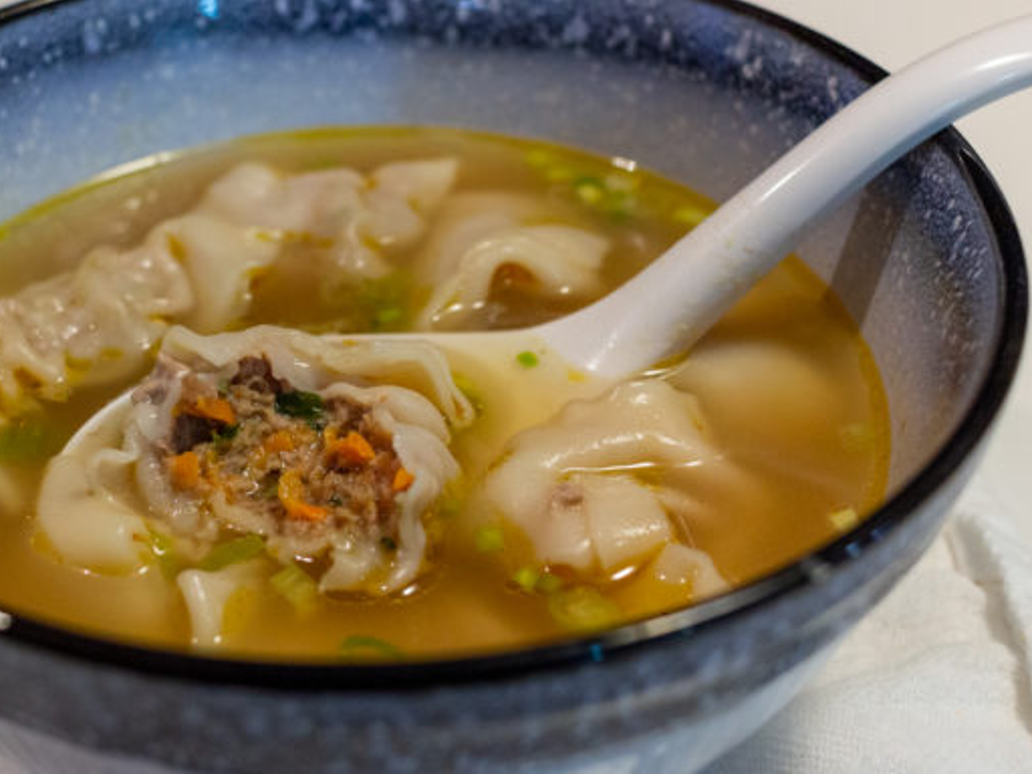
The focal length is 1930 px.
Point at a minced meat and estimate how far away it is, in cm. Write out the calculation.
Pixel: (287, 454)
Endpoints: (176, 412), (396, 496)
Span in the image = √((396 - 176)² + (496 - 412)²) = 235 px
Real span ≈ 2.7 cm
Depth = focal length × real span / span in the image = 1930 × 2.7 / 235 = 22.2 cm
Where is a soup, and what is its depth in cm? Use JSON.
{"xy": [351, 426], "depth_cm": 22.8}
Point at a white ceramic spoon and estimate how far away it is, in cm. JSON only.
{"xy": [797, 198], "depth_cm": 23.5}
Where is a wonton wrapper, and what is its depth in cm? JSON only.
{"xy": [166, 289], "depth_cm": 25.9}
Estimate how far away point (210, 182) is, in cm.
28.4
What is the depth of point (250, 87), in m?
0.287
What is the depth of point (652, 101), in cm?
27.2
